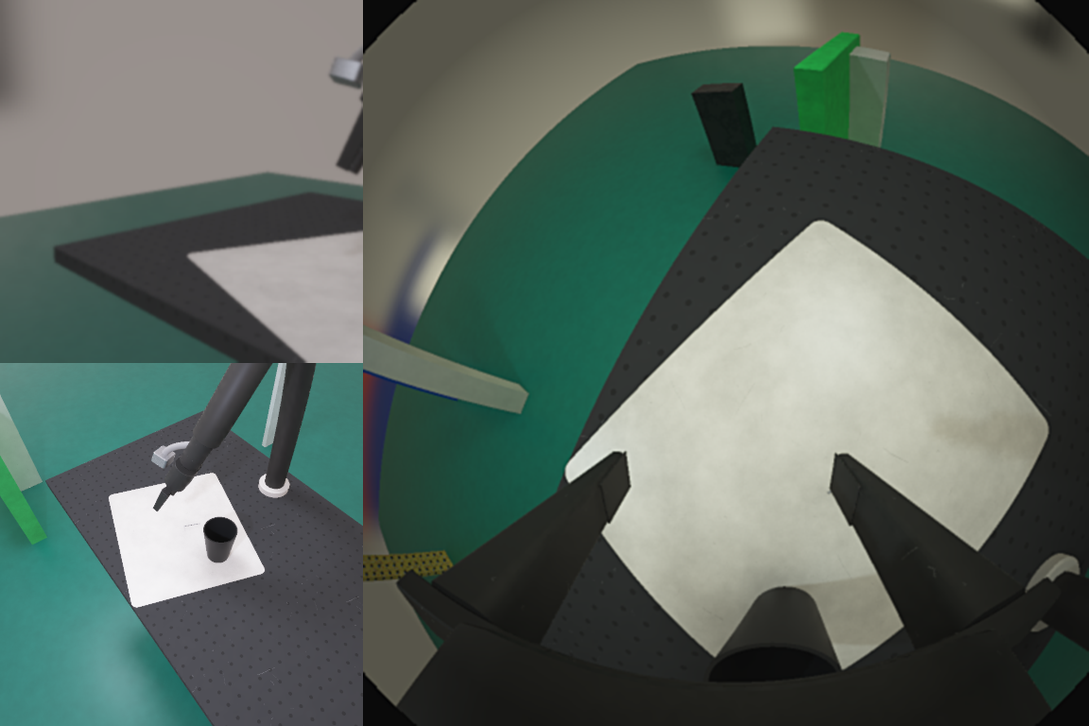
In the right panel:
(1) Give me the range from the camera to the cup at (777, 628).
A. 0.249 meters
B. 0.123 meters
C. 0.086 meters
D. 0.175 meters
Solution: B
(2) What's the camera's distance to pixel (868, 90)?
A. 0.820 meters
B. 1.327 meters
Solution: A
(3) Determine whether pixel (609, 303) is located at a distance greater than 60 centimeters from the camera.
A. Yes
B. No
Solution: A
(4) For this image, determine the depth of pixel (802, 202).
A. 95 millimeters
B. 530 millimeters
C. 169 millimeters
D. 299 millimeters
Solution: D
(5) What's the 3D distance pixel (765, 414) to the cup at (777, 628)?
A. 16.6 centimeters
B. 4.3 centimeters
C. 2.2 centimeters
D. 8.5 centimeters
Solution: A
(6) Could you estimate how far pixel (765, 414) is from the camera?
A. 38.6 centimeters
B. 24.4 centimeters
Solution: B
